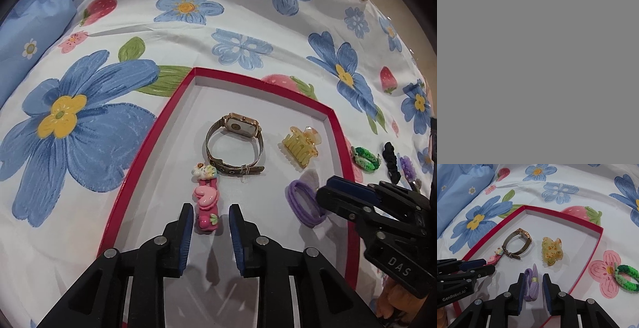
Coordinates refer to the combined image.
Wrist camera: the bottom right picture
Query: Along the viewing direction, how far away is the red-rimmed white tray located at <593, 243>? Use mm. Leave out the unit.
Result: 158
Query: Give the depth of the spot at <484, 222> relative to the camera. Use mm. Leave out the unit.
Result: 267
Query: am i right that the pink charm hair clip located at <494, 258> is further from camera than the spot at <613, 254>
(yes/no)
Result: Yes
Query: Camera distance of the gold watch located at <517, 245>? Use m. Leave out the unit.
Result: 0.196
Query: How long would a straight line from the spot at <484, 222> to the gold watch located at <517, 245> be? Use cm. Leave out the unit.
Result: 16.2
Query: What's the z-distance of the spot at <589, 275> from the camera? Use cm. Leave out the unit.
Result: 12.8
